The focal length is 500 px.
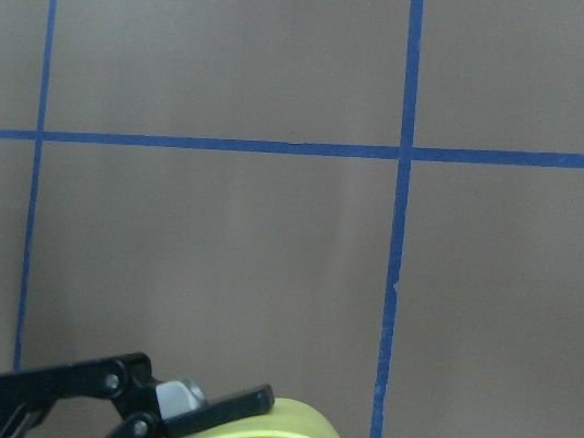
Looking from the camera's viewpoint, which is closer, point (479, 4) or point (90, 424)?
point (479, 4)

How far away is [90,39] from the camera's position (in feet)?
1.704

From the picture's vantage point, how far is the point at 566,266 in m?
0.341

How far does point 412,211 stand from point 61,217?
36.4 cm

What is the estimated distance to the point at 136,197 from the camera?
1.614 feet

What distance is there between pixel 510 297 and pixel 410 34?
0.697ft

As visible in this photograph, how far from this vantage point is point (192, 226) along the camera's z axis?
0.465 m

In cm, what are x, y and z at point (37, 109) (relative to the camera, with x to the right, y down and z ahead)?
(-27.5, -11.9, 54.9)

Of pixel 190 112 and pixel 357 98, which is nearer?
pixel 357 98

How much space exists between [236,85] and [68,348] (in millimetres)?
319

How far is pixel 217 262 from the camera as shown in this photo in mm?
454

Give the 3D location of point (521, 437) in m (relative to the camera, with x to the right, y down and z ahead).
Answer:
(0.161, 0.153, 0.351)

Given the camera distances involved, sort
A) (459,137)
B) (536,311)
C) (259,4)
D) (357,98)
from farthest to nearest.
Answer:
(259,4) → (357,98) → (459,137) → (536,311)

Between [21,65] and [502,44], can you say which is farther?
[21,65]

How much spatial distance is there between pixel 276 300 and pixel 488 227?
0.596ft

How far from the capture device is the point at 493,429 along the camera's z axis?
0.359 meters

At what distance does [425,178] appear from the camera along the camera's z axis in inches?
14.98

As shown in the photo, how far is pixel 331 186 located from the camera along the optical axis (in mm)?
411

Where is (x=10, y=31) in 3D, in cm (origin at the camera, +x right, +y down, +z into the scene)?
(-31.8, -21.2, 57.0)

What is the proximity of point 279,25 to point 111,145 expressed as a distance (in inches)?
8.16

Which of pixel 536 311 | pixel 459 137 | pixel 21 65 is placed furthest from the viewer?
pixel 21 65

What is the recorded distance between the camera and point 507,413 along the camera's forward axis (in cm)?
35.5

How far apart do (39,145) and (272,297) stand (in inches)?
12.41
